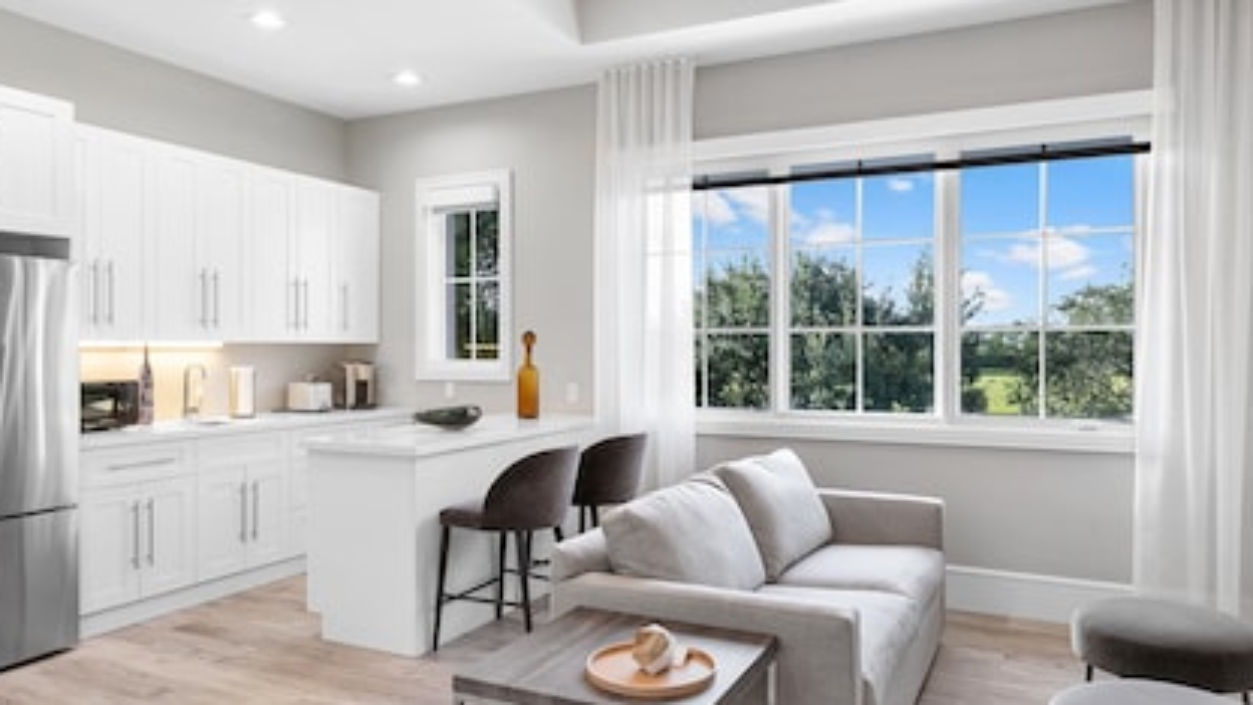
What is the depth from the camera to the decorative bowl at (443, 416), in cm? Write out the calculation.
Opposite edges: (412, 418), (482, 414)
True size across the view ≈ 33.2 cm
Size in the image = √((482 - 412)² + (418 - 414)²) = 70 px
Focal length ≈ 920 px
Depth = focal length × true size / size in the image = 920 × 33.2 / 70 = 436.3 cm
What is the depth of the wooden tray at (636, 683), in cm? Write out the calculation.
Opposite edges: (583, 670), (716, 676)
True size across the view ≈ 28.1 cm
Size in the image = √((716 - 583)² + (676 - 670)²) = 133 px
Depth = focal length × true size / size in the image = 920 × 28.1 / 133 = 194.4 cm
